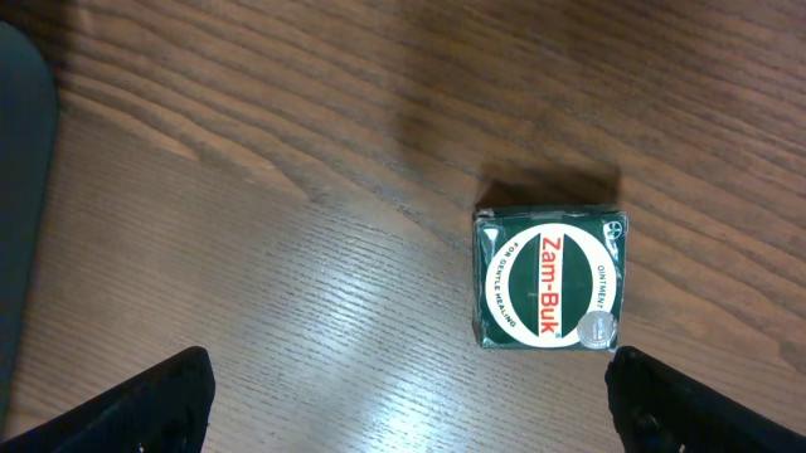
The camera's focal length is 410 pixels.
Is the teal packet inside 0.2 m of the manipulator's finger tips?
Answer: yes
